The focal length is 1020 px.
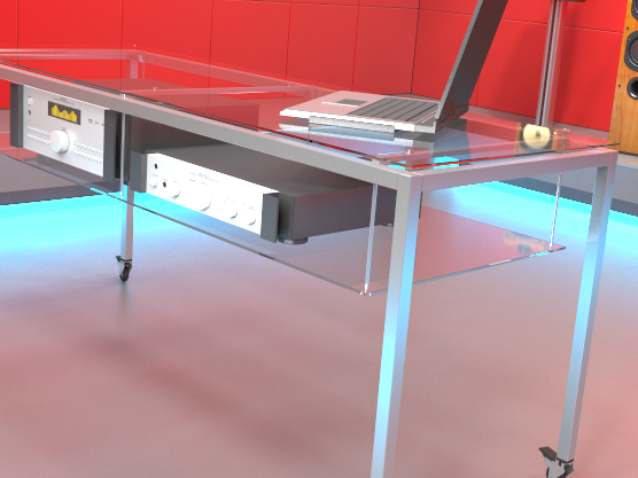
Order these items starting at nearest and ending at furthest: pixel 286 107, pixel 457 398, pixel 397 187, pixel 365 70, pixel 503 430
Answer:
pixel 397 187 → pixel 286 107 → pixel 503 430 → pixel 457 398 → pixel 365 70

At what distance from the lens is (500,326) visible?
9.43ft

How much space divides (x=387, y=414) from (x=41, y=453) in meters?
0.81

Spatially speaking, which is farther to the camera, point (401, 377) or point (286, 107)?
point (286, 107)

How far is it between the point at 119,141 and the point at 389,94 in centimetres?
402

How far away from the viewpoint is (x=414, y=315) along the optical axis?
9.55 ft

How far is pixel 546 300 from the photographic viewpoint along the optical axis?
3.13 metres

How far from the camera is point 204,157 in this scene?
77.6 inches

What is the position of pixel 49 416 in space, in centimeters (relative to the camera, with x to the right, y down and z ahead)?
(-55, 37, 214)

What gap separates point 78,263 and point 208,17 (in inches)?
83.3

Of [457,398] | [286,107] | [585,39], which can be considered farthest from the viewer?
[585,39]

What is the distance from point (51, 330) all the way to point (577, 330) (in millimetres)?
1375

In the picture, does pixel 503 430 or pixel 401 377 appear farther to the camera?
pixel 503 430

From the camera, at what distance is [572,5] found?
5172 millimetres

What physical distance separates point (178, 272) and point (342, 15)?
278 centimetres

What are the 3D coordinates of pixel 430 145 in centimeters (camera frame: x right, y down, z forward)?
(18, -15, 159)

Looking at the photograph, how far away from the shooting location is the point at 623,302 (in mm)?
3173

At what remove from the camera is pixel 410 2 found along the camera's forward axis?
5873mm

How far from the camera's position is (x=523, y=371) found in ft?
8.36

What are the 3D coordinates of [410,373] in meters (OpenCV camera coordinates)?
(0.22, 0.33, 2.49)

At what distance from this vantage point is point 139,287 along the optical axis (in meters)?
2.99

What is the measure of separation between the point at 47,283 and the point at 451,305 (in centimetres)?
118

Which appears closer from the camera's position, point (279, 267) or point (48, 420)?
point (48, 420)
